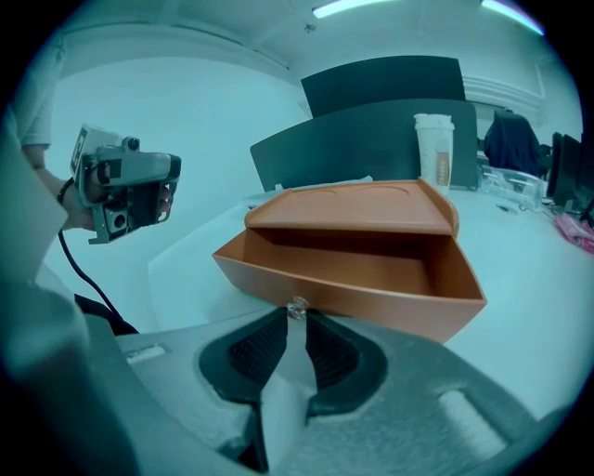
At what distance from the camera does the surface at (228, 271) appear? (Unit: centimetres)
approx. 15.4 centimetres
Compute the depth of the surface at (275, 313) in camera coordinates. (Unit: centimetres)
approx. 9.1 centimetres
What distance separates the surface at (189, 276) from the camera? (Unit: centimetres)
approx. 25.5 centimetres
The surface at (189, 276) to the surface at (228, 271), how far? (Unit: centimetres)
approx. 18.9 centimetres
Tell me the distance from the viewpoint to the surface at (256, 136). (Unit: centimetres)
approx. 93.6 centimetres
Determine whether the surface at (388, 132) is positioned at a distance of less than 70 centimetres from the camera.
yes
